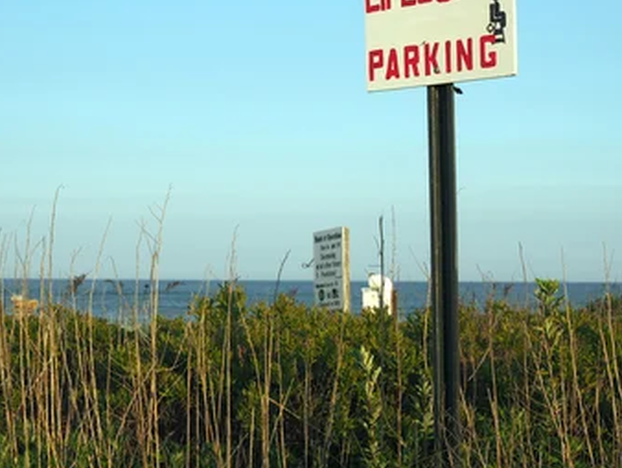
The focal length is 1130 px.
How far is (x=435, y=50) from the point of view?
3981 millimetres

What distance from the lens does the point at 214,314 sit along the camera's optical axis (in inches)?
257

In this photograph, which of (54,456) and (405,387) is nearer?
(54,456)

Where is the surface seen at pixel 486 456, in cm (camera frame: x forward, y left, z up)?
(406, -63, -79)

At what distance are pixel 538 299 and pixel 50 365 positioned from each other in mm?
2015

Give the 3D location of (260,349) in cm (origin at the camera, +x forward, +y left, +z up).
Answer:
(597, 27, -61)

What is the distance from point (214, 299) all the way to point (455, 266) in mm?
2973

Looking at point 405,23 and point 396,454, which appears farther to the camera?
point 396,454

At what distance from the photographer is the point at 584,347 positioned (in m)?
5.64

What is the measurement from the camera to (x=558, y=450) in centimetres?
451

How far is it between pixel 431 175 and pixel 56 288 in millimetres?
1915

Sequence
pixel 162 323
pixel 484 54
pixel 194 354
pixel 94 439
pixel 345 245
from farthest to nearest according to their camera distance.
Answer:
pixel 345 245
pixel 162 323
pixel 194 354
pixel 94 439
pixel 484 54

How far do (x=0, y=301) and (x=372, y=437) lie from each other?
1822mm

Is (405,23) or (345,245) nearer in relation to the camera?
(405,23)

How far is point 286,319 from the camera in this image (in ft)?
22.1

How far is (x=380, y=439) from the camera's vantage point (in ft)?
15.1

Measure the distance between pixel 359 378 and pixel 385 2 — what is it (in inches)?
75.0

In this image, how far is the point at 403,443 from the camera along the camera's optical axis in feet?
15.4

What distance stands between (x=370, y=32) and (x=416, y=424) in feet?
5.16

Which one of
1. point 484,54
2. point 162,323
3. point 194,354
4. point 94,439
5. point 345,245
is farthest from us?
point 345,245

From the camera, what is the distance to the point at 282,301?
7335 mm

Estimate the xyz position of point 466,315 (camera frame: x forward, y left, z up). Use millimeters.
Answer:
(6462, -884, -466)

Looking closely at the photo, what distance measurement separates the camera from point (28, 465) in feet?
13.7
